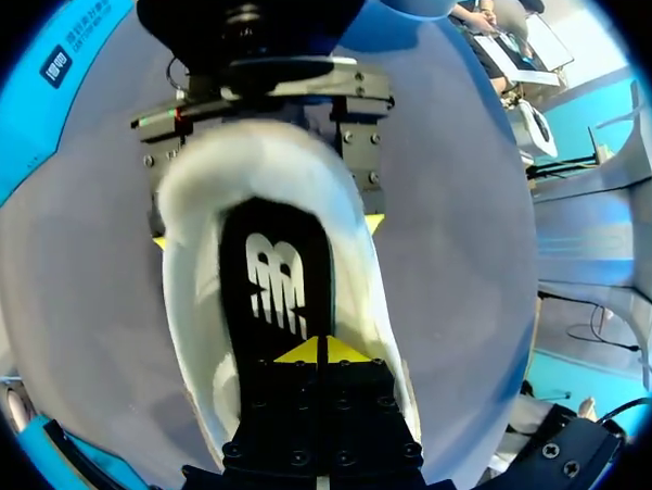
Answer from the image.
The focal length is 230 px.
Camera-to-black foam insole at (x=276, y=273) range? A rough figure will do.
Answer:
roughly 5 inches
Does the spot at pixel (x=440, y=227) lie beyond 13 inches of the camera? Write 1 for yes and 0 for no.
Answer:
0
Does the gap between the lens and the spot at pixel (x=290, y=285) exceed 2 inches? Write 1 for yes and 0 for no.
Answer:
1
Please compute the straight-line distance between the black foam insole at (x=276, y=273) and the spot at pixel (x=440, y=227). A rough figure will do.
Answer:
roughly 6 inches
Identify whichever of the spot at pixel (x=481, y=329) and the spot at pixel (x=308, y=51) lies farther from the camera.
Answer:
the spot at pixel (x=481, y=329)
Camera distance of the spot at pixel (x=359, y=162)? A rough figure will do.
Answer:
roughly 4 inches
